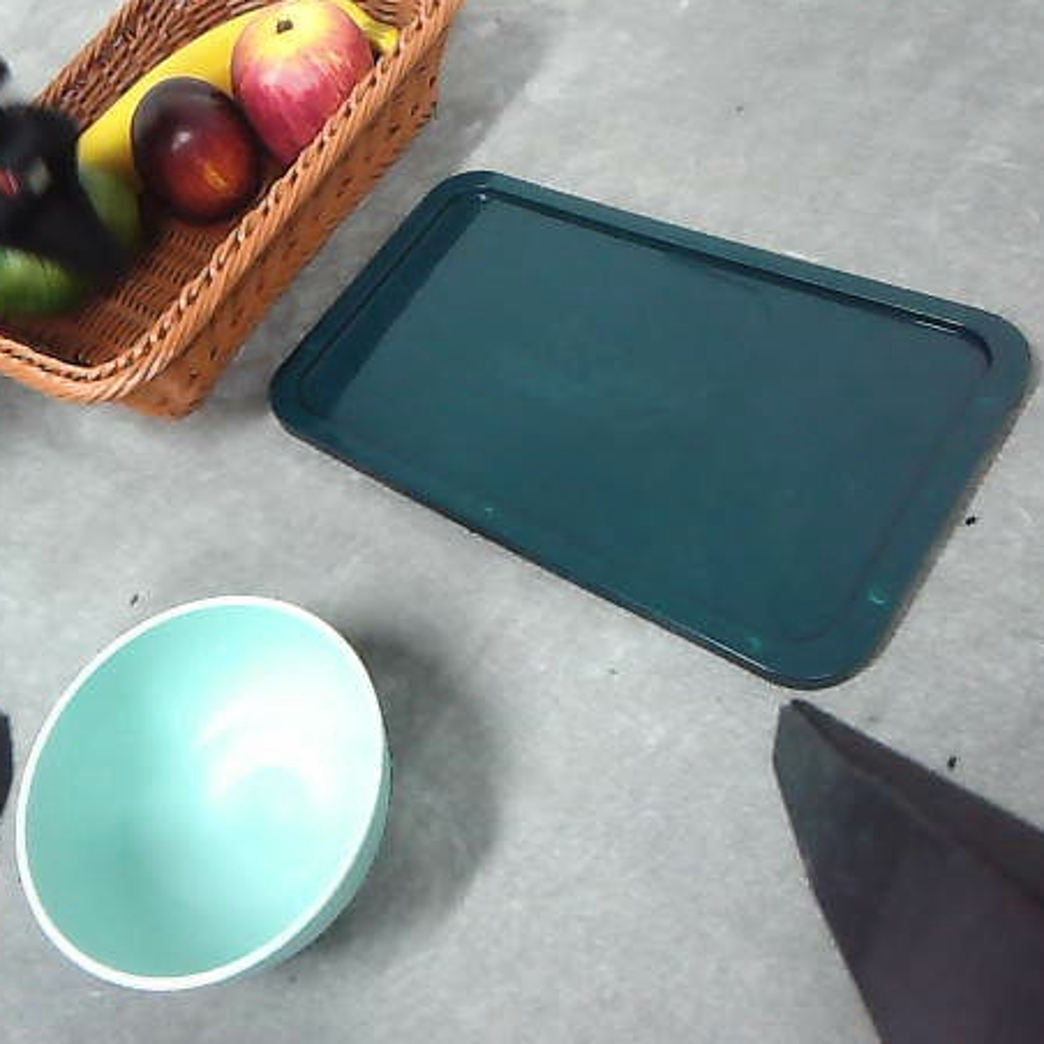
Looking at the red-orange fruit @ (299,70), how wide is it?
Approx. 0.066 m.
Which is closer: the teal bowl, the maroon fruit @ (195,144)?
The teal bowl.
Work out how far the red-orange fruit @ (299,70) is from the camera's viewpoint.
Approx. 0.481 m.
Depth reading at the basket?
Approx. 0.436 m.
